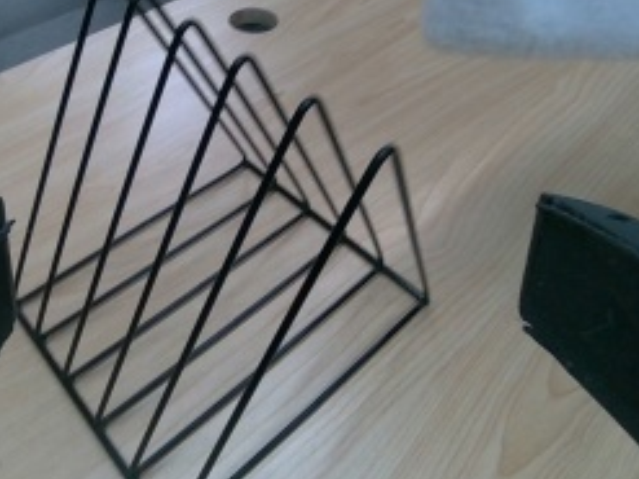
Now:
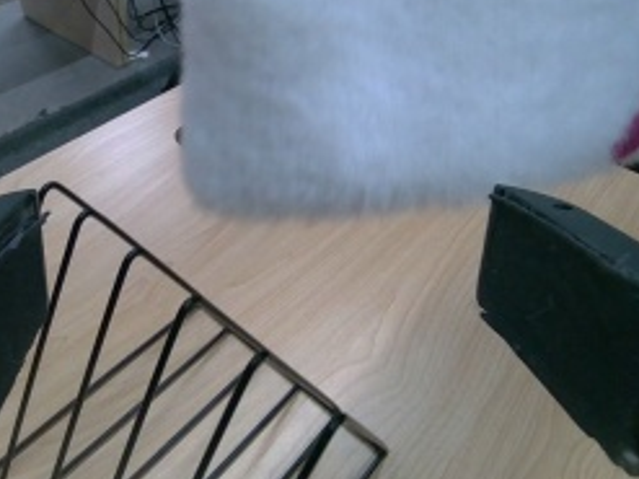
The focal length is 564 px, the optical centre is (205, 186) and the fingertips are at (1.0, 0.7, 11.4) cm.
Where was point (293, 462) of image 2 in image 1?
[331, 305]
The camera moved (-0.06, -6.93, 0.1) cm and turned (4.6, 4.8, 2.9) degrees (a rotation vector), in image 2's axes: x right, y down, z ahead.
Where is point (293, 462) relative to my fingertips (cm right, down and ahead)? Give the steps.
Same point in image 1: (331, 305)
Lens distortion: small
Corrected for the turn = (331, 305) rotated by (-4.6, -4.8, -2.9) degrees = (291, 346)
Disparity in y = 346 - 462 = -116 px
Pixels from centre = 346 - 186 = 160 px
Depth = (focal length × move down - pixels from centre × move ahead) / disparity = (564 × (-6.93) - 160 × 0.1) / (-116) = (-3908.52 - 16) / (-116) = -3924.52 / (-116) = 33.8 cm
Right of the camera ≈ 5.4 cm
Down from the camera ≈ 16.7 cm
From the fingertips = (right, down, depth) - fingertips = (5.4, 16.7, 33.8) - (1.0, 0.7, 11.4) = (4.4, 16.0, 22.4) cm
Is that point where the fingertips would close? no
